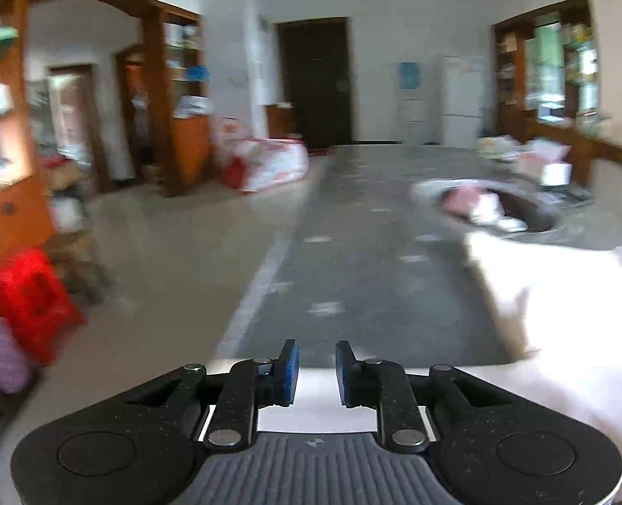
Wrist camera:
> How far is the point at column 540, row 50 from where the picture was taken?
2.46 m.
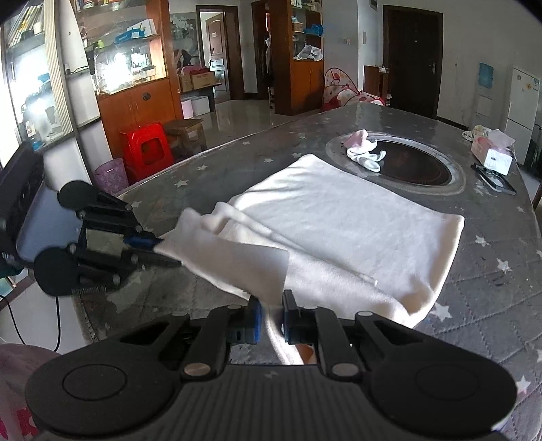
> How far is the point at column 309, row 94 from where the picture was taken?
3.27 m.
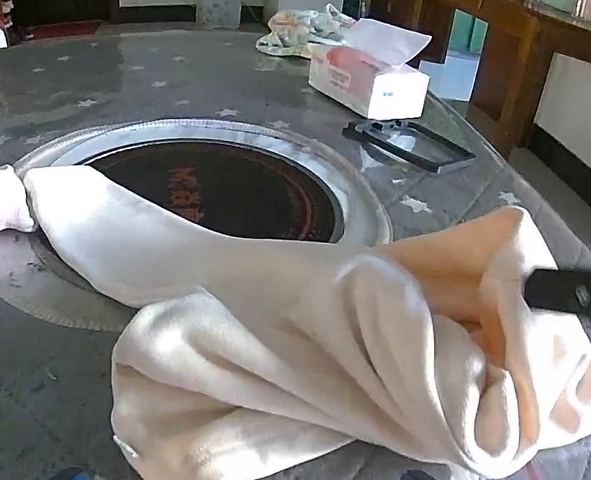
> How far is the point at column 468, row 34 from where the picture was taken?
3.91 m.
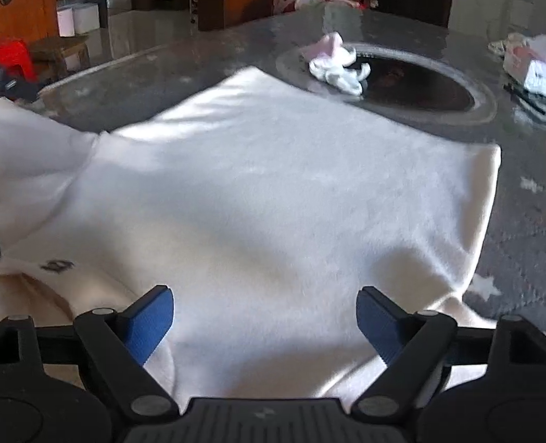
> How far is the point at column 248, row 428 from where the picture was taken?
0.05 m.
